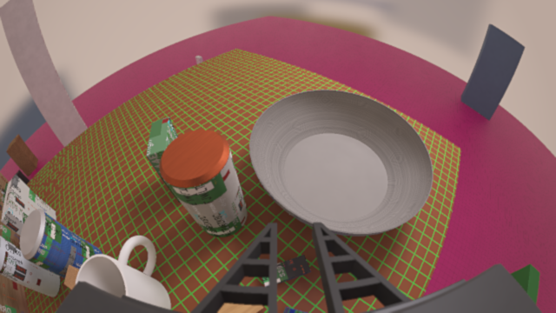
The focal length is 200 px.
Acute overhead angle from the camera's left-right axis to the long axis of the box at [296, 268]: 19°
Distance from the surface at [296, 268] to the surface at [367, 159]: 8 in
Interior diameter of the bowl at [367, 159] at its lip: 10 in
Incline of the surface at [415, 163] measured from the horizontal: 60°
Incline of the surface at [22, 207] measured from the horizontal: 90°
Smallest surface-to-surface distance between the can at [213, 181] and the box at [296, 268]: 2 in
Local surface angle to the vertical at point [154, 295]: 2°
